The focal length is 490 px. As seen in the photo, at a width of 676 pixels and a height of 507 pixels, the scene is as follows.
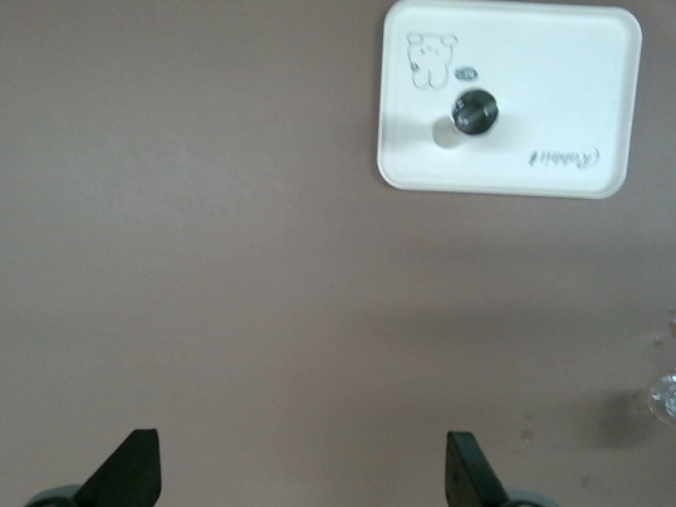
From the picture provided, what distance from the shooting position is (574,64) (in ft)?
1.975

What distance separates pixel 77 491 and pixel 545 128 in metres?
0.625

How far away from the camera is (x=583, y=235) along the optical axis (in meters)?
0.622

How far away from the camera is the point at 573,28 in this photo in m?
0.598

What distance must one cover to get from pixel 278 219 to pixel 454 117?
24.2cm

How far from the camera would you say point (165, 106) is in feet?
1.962

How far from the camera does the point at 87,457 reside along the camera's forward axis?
63.2 cm

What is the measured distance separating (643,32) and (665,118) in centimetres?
10.7

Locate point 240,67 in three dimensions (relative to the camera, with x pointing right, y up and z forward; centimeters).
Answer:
(-11.8, 22.4, 59.6)

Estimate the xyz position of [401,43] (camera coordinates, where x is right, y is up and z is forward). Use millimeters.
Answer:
(76, 251, 596)

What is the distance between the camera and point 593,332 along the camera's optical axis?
24.92 inches

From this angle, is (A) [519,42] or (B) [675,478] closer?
(A) [519,42]

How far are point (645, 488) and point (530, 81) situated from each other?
56.7 cm

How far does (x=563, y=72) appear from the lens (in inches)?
23.72

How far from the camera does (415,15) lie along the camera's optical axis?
593 mm

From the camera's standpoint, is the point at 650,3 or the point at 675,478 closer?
the point at 650,3

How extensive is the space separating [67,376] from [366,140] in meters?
0.491

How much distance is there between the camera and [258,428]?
2.080 ft

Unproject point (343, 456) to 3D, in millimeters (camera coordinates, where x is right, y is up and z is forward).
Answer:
(8, -272, 640)

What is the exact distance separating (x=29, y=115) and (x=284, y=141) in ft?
1.028
